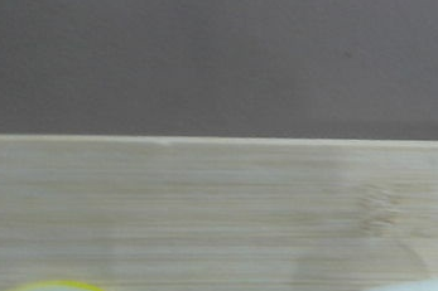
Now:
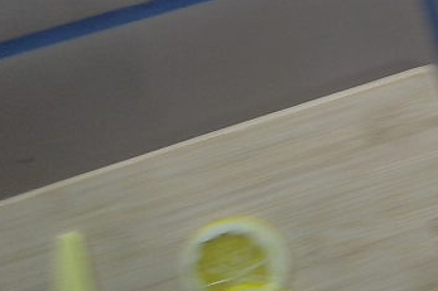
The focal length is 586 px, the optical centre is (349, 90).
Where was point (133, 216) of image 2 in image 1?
out of view
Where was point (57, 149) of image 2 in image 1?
out of view
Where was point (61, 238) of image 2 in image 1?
out of view
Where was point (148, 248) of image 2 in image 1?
out of view
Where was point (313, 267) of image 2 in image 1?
out of view
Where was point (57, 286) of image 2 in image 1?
out of view
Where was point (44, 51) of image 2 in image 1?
out of view
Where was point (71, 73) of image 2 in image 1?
out of view
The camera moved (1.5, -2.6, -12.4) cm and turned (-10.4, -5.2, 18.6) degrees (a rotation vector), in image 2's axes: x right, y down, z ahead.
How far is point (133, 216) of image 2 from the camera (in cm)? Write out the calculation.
Same point in image 1: out of view, so can't triangulate
Estimated depth ≈ 33.7 cm
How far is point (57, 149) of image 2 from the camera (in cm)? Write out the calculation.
Same point in image 1: out of view, so can't triangulate
Estimated depth ≈ 35.0 cm
